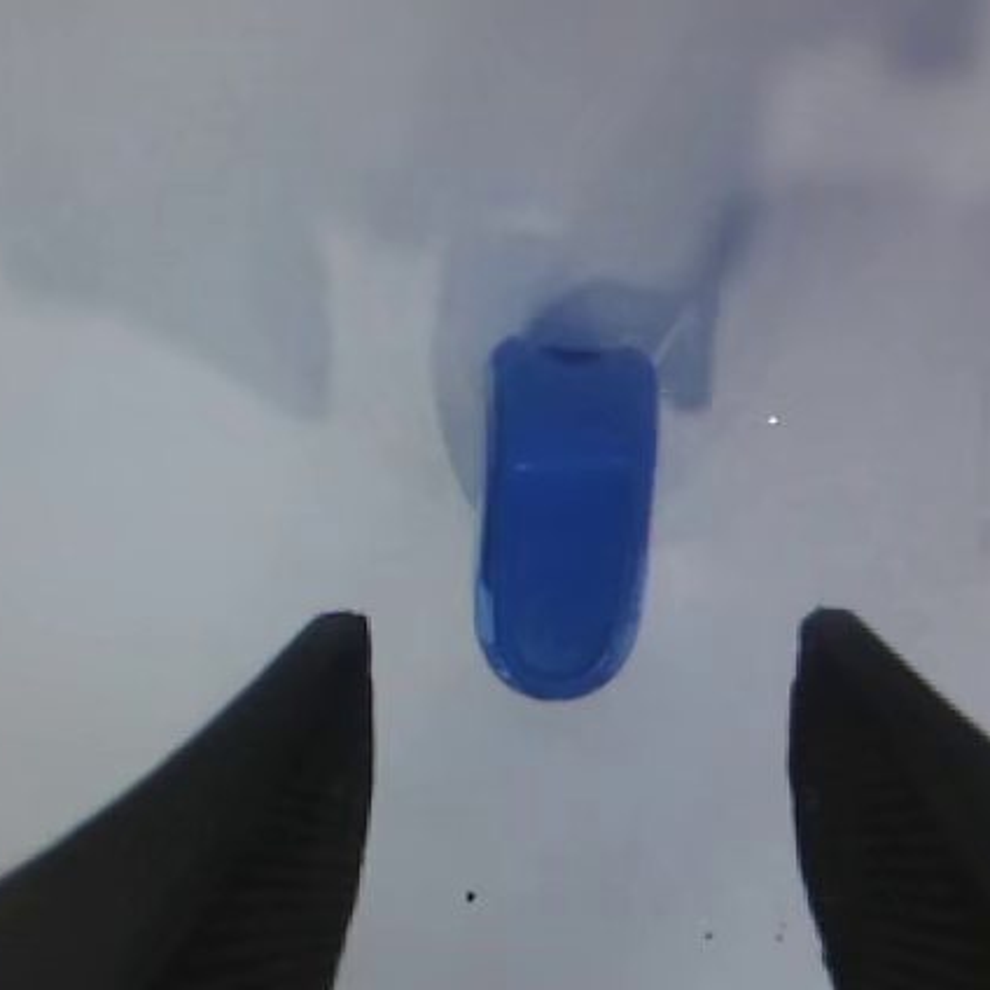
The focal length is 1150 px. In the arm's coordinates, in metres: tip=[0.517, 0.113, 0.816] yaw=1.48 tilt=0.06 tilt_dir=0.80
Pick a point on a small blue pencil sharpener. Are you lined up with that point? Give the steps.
Small blue pencil sharpener: at (570, 465)
Going straight down, the gripper lands at: (581, 650)
Offset right in the image ≈ -0.001 m
Offset up in the image ≈ 0.020 m
Image right, in the arm's axes = (cos(yaw), sin(yaw)) = (cos(1.48), sin(1.48)) = (0.091, 0.996)
Image up, in the arm's axes = (-sin(yaw), cos(yaw)) = (-0.996, 0.091)
Move = offset right × image right + offset up × image up = -0.001 × (0.091, 0.996) + 0.020 × (-0.996, 0.091) = (-0.020, 0.001) m
New position = tip + move = (0.517, 0.113) + (-0.020, 0.001) = (0.497, 0.114) m
Length of the move = √((-0.020)² + 0.001²) = 0.02002 m
Lined up (within 0.02 m)? 0.02002 ≥ 0.02, so no
